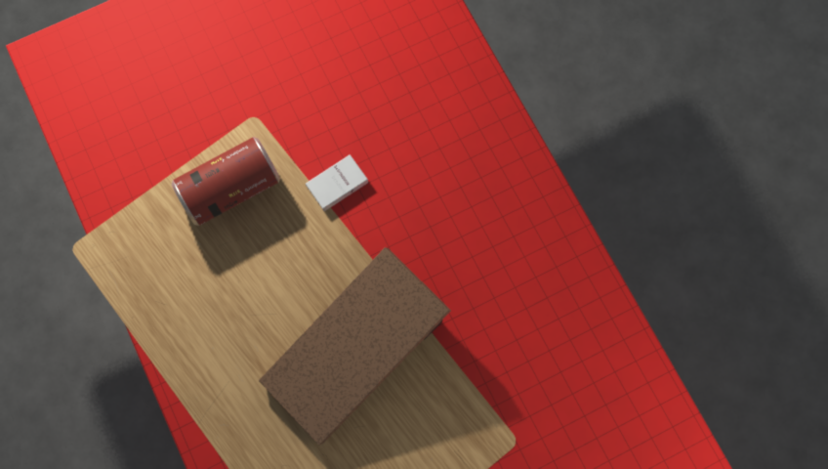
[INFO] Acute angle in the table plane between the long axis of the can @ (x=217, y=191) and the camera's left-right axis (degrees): 30 deg
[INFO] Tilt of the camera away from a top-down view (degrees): 15 deg
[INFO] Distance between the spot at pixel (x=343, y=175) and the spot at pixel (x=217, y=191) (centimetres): 16 cm
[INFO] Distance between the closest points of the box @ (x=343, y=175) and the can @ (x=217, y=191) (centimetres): 3 cm
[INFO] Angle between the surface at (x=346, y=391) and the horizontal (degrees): 15 deg
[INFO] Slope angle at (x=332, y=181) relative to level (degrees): 0 deg
